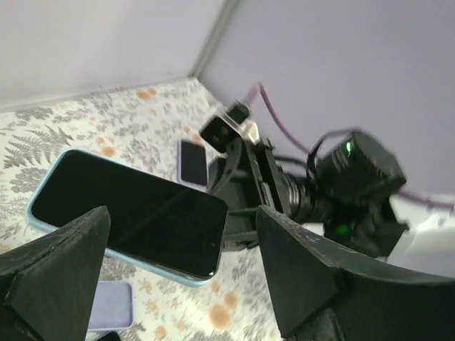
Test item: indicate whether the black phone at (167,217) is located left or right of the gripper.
Left
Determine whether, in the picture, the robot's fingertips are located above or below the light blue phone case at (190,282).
Above
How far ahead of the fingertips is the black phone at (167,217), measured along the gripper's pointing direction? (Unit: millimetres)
45 millimetres
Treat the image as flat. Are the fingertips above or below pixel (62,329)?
Above
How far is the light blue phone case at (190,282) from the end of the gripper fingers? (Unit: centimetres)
9.6 centimetres
